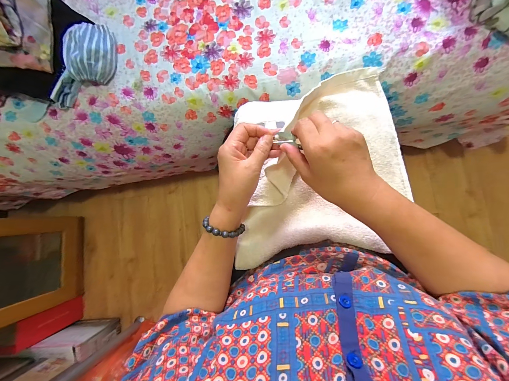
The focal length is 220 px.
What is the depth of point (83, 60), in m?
0.459
